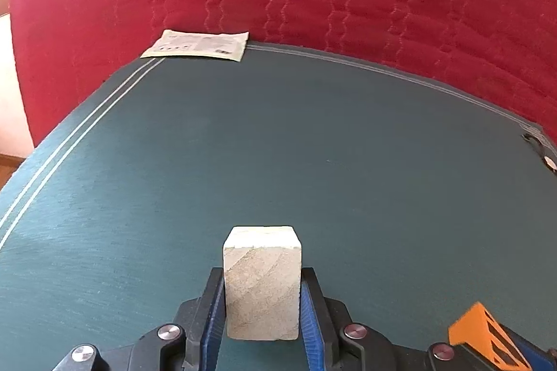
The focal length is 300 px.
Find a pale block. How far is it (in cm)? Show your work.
Position in the image: (262, 282)
Endpoints: (224, 283), (300, 283)
Size in the image = 300 - 224 = 76 px
Physical size: about 2.9 cm
Depth = focal length * physical size / size in the image = 300 * 2.9 / 76 = 11.4 cm
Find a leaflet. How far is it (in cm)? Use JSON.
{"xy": [199, 44], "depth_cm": 38.8}
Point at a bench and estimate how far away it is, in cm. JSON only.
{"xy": [311, 160], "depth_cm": 23.4}
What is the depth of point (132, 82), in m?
0.31
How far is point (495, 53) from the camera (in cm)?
36.4
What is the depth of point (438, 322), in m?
0.14
